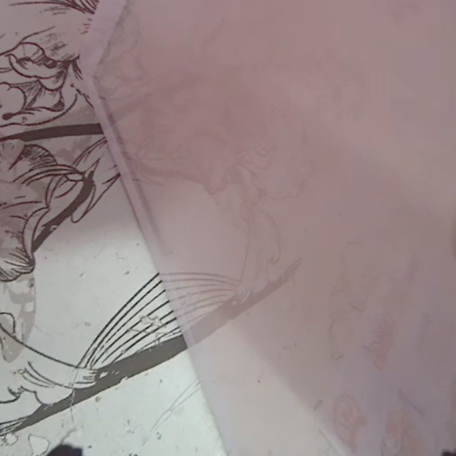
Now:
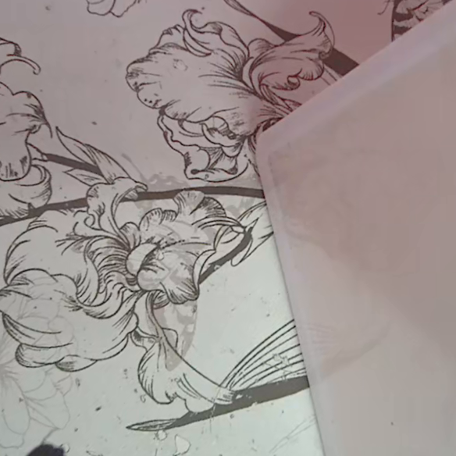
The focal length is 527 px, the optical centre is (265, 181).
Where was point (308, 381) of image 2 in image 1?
[185, 341]
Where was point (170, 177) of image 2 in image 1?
out of view
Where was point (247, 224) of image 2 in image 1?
[85, 169]
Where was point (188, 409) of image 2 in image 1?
[41, 402]
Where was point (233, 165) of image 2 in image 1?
[57, 100]
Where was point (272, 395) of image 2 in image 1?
[144, 365]
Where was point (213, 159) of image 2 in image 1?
[30, 97]
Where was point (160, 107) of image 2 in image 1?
out of view
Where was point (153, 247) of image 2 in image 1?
out of view
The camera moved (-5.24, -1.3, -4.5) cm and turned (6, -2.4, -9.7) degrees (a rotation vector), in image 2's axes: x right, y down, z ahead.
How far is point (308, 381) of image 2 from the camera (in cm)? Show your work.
Same point in image 1: (185, 341)
Lens distortion: small, but non-square pixels can throw off triangulation
Depth ≈ 24.4 cm
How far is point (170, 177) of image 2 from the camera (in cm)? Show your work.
Same point in image 1: out of view, so can't triangulate
Depth ≈ 24.8 cm
